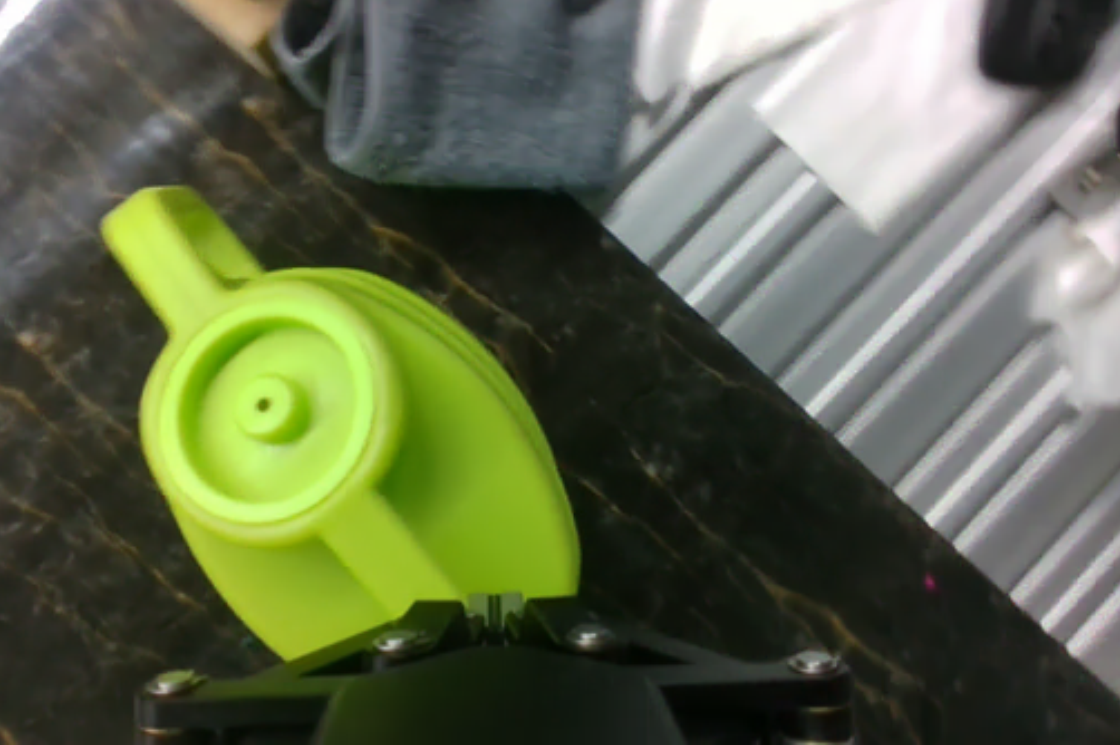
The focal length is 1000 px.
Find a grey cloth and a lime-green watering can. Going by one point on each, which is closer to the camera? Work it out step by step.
Grey cloth: pixel (454, 43), depth ≈ 42.2 cm
Lime-green watering can: pixel (351, 456), depth ≈ 29.8 cm
Comparison: 29.8 < 42.2
Answer: lime-green watering can
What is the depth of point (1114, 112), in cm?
45.8
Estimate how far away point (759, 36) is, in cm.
47.6
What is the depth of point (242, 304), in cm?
31.7
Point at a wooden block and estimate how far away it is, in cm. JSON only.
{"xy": [242, 16], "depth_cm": 40.6}
